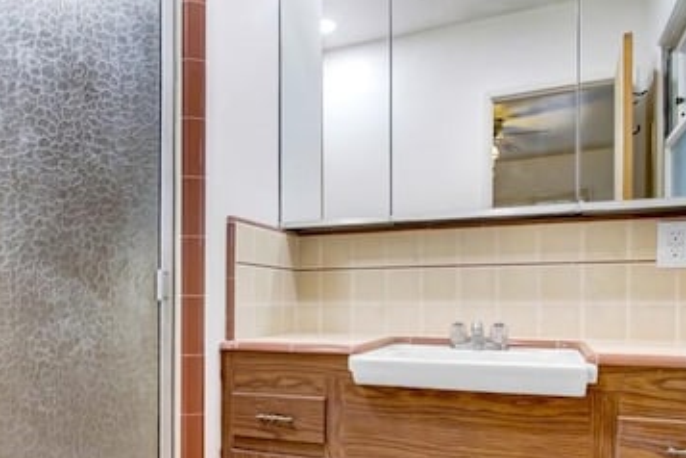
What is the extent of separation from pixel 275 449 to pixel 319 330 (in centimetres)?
60

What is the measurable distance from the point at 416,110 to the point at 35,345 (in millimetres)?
1401

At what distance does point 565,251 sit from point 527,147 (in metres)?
0.33

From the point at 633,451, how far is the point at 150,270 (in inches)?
48.7

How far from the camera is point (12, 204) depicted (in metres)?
1.46

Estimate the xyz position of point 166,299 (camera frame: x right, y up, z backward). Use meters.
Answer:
(-0.50, -0.20, -1.61)

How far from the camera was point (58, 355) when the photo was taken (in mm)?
1480

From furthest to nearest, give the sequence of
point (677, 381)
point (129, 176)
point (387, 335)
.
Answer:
point (387, 335) > point (129, 176) > point (677, 381)

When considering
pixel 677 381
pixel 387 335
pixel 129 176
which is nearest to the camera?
pixel 677 381

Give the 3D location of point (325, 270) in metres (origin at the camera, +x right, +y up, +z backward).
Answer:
(-0.07, -0.15, -2.14)

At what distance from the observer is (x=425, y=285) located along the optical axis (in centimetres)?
202

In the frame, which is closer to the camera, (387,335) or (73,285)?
(73,285)

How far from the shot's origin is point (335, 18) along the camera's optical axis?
7.12ft

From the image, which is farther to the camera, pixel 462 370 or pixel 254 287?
pixel 254 287

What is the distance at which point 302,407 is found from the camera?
1.55m

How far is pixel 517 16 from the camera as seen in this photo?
202 cm

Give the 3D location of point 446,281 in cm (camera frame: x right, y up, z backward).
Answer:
(33, -18, -200)

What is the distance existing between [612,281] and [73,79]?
5.35 ft

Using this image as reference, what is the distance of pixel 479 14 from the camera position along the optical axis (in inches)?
81.2

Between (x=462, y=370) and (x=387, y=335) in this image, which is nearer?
(x=462, y=370)

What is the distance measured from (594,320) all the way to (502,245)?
13.3 inches

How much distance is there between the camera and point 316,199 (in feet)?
6.96

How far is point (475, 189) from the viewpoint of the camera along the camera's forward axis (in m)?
1.98
